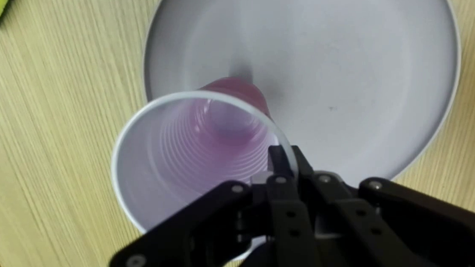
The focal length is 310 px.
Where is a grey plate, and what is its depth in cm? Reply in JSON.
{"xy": [358, 68], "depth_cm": 26.6}
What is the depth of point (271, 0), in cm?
25.4
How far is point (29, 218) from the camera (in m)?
0.406
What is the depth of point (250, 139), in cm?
25.0
